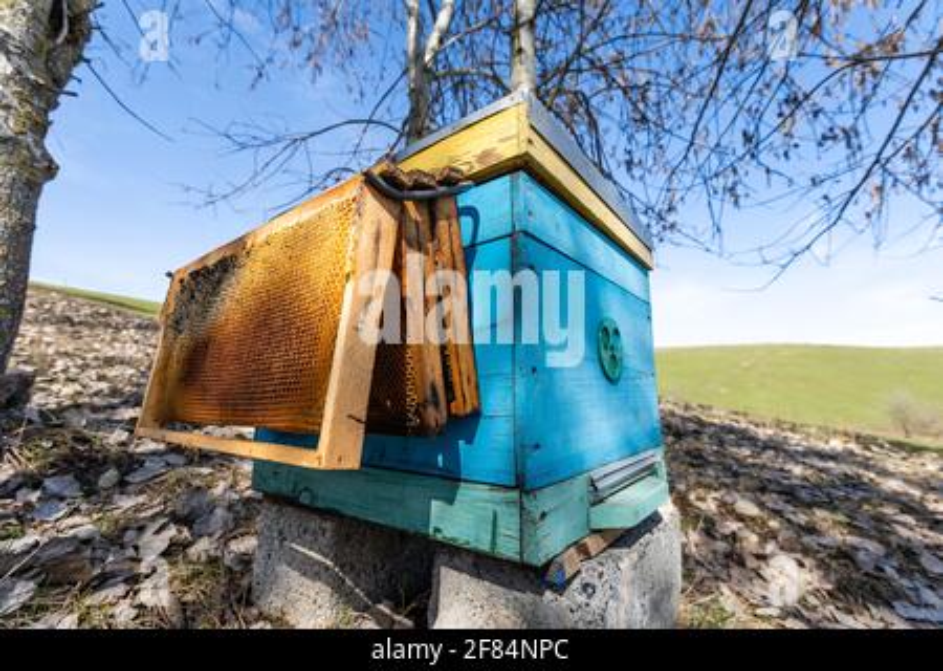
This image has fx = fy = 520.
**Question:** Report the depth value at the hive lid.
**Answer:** 65.5 cm

